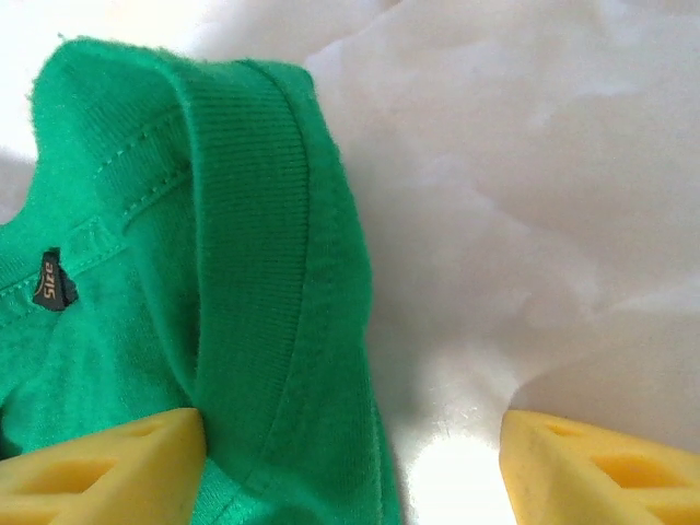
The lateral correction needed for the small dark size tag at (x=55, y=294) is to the left.
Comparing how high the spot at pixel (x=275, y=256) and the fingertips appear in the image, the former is higher.
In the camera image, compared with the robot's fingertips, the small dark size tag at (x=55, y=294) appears higher.
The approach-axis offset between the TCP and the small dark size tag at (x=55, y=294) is 4.1cm.
